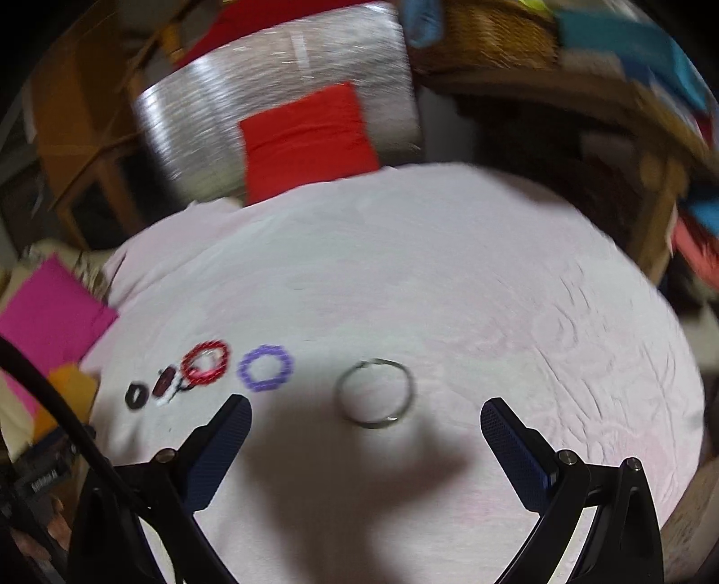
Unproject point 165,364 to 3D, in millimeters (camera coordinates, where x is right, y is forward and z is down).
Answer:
(-271, 302, 64)

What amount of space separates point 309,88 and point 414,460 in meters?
1.022

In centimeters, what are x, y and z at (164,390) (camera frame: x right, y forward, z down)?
(-24.0, 26.0, 8.8)

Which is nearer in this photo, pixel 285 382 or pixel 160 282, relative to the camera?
pixel 285 382

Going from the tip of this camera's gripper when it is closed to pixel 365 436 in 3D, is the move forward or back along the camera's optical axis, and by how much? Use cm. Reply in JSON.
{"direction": "forward", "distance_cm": 6.2}

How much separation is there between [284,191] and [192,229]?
0.918ft

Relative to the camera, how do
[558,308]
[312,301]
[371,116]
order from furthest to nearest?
[371,116] → [312,301] → [558,308]

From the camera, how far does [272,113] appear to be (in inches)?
27.25

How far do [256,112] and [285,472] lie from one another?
1.031 meters

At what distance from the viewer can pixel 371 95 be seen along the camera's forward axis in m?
0.710

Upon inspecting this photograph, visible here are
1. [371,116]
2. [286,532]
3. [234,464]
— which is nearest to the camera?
[286,532]

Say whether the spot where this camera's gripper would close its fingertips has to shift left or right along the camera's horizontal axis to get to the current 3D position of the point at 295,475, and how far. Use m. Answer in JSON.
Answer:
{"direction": "left", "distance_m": 0.052}

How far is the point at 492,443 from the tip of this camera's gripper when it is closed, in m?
0.063

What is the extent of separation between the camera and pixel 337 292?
1.019 ft

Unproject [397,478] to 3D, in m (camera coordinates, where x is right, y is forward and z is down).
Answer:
(0.023, 0.165, 0.110)

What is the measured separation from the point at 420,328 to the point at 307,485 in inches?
6.60

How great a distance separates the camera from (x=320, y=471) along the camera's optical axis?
0.177 m

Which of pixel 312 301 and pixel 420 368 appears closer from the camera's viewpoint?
pixel 420 368

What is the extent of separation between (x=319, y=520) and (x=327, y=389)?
0.109 metres

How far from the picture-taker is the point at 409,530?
0.453ft

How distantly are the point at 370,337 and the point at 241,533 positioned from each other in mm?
208

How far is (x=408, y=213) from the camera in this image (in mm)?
415

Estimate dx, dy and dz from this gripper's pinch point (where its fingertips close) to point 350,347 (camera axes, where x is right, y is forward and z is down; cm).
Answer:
(-1.4, 12.4, -0.9)

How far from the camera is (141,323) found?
0.393 meters

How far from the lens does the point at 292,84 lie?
0.655 metres

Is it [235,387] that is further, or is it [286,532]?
[235,387]

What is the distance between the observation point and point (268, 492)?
0.559 ft
